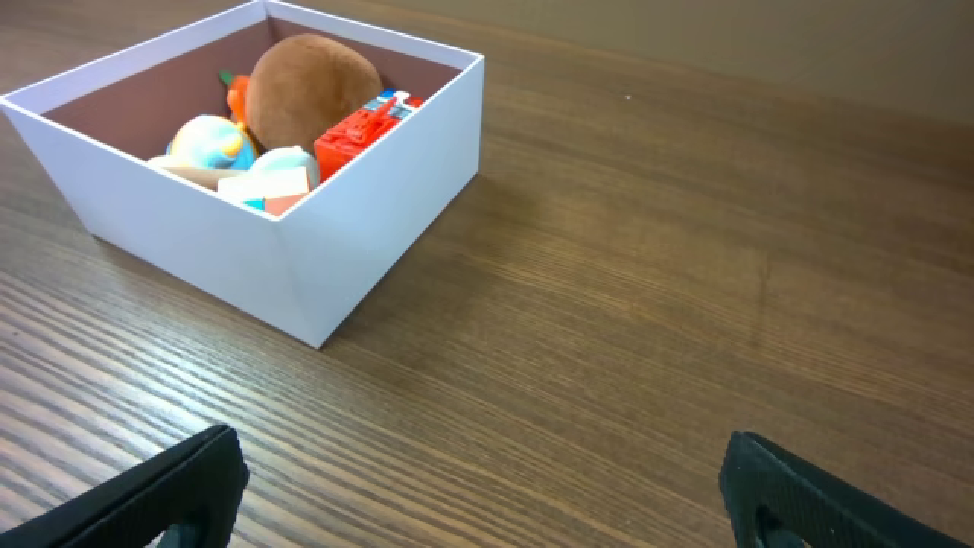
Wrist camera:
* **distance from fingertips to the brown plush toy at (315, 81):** 292mm
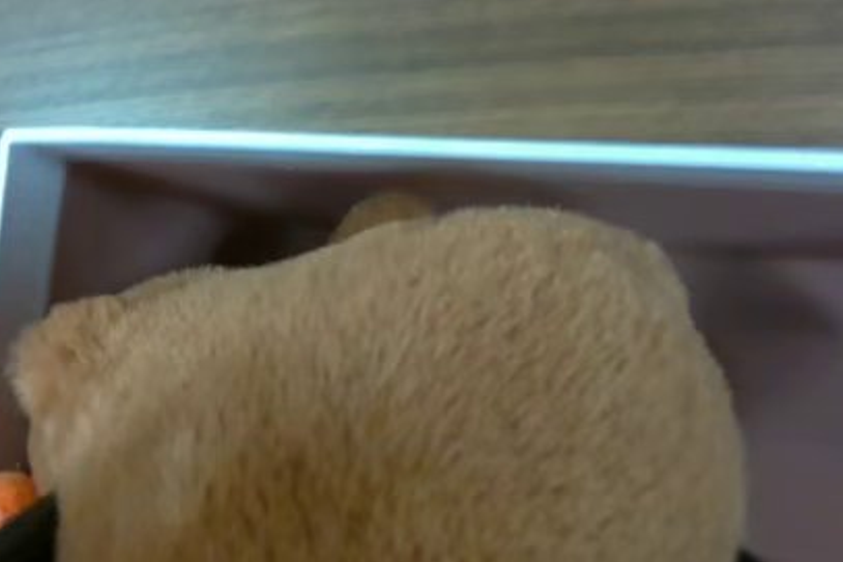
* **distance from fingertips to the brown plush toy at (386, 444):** 35mm
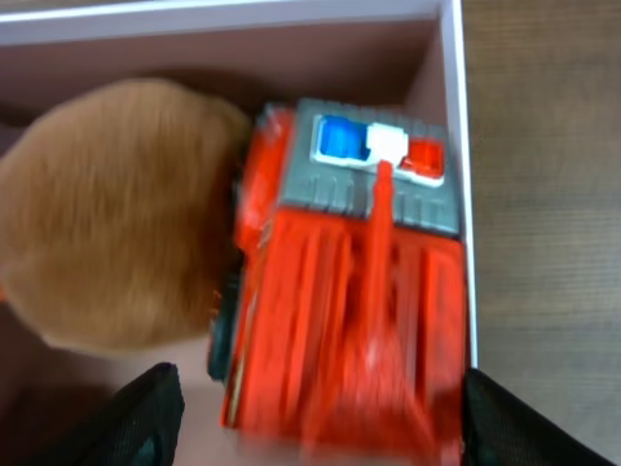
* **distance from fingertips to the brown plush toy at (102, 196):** 82mm
